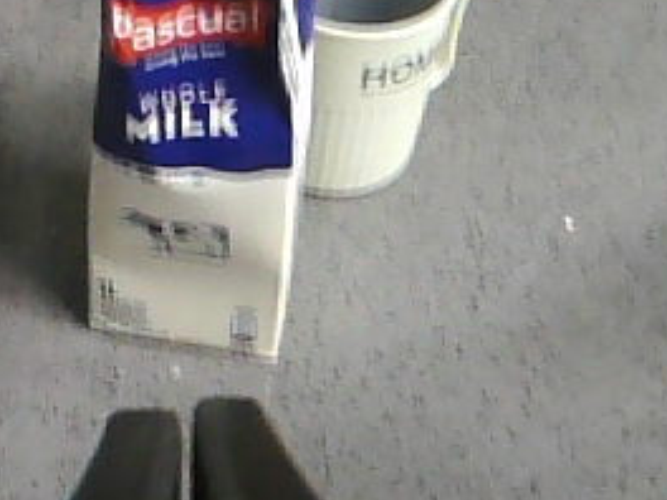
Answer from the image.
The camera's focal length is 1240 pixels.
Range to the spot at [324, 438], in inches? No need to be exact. about 18 in
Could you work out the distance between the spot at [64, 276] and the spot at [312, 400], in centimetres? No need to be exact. about 11 cm
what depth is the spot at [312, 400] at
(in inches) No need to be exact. about 18 in
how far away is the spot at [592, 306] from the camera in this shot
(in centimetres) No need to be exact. about 51 cm
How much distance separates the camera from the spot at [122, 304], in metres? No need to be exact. about 0.46 m
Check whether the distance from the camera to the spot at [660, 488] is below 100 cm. yes
